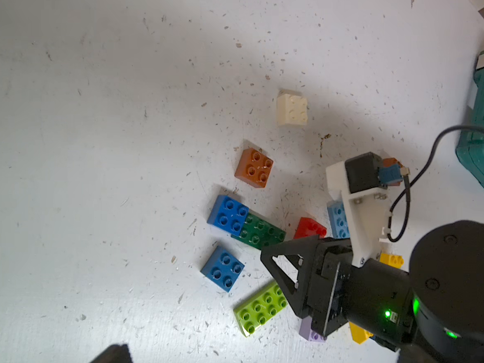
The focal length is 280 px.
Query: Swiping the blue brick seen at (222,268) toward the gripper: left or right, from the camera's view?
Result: right
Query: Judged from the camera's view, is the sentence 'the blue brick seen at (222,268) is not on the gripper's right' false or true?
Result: true
